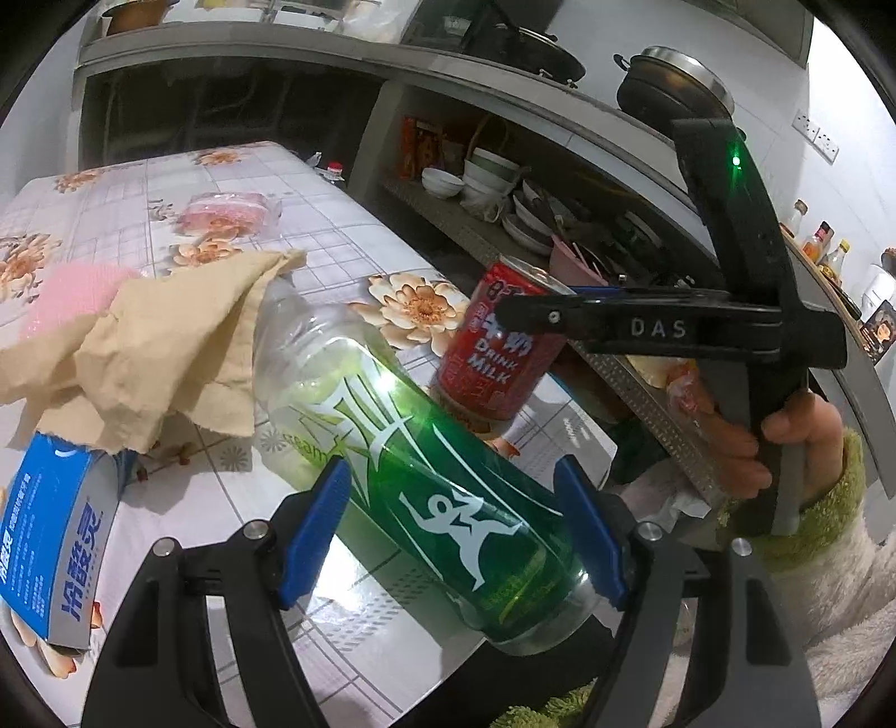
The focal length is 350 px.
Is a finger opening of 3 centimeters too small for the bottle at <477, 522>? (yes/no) Yes.
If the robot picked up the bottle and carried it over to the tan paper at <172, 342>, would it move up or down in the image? up
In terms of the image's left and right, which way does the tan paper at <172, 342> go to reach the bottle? right
